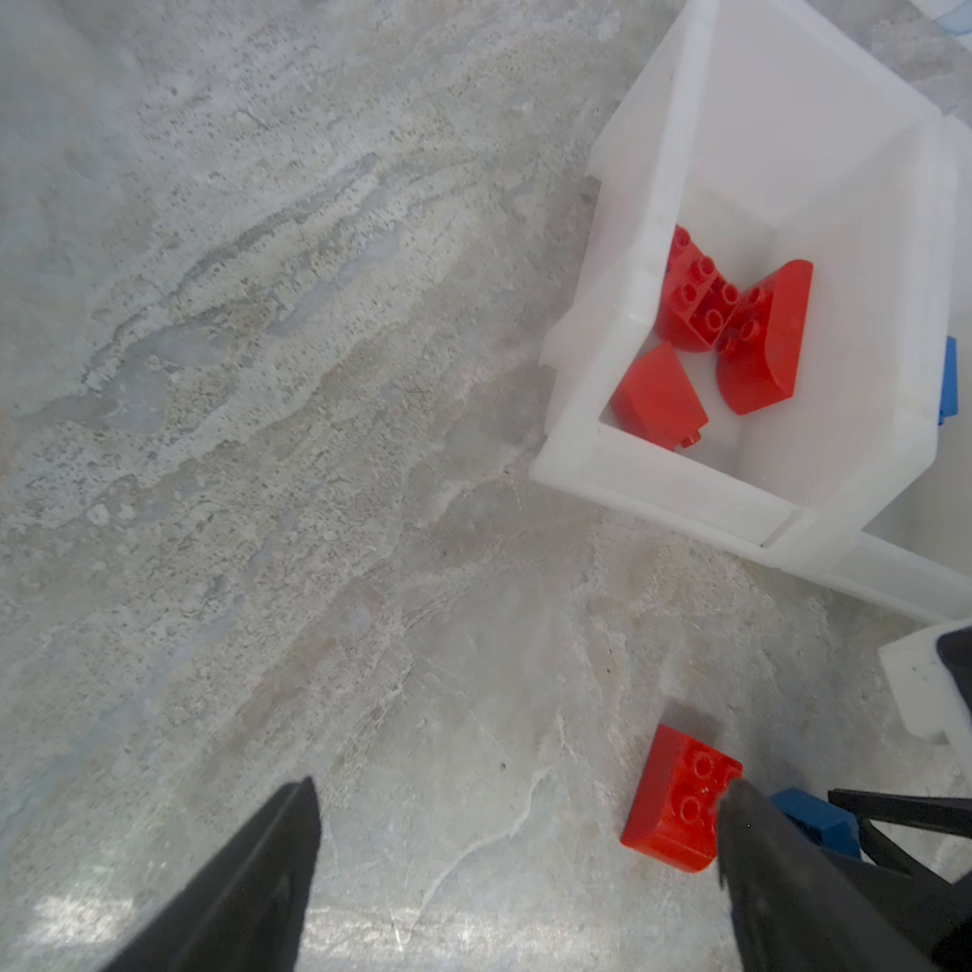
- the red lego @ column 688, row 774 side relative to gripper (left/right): right
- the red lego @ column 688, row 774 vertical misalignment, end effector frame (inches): down: 4
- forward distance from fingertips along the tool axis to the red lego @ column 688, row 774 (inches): 3
